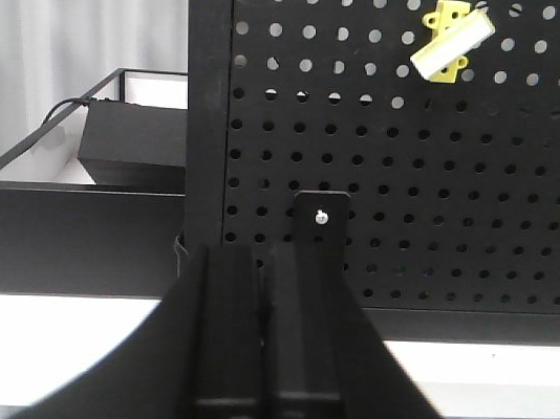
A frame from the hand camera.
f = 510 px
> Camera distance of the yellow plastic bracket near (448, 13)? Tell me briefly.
The camera is 23.6cm from the yellow plastic bracket near (448, 13).
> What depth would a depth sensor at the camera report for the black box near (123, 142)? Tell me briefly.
31.1cm from the camera.
